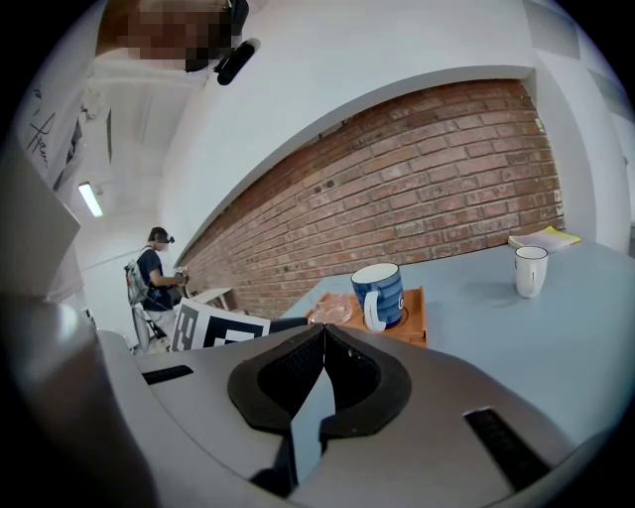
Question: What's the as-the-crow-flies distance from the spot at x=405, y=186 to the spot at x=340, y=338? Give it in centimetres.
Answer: Straight line: 60.8 centimetres.

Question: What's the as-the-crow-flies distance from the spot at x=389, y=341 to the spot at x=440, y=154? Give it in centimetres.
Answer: Straight line: 66.1 centimetres.

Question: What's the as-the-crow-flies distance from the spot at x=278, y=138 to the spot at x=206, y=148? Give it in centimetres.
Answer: Straight line: 79.8 centimetres.

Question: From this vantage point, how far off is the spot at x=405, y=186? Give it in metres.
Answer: That's 0.509 metres.

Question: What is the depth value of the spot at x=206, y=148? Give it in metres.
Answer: It's roughly 0.838 metres from the lens.

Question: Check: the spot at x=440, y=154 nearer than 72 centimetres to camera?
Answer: yep

